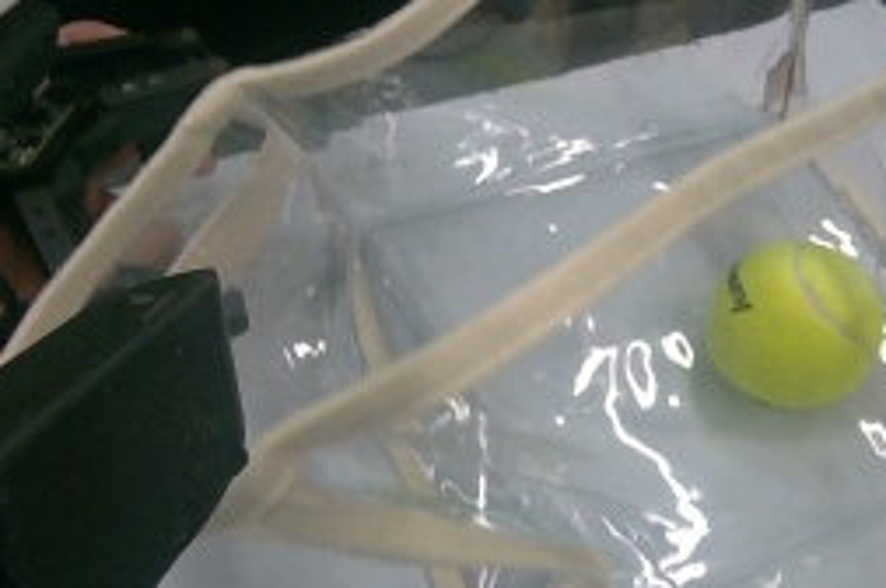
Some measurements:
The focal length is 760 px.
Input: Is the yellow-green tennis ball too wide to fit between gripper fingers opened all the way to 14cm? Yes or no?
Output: No
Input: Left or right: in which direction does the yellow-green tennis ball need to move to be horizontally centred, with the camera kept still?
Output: Left
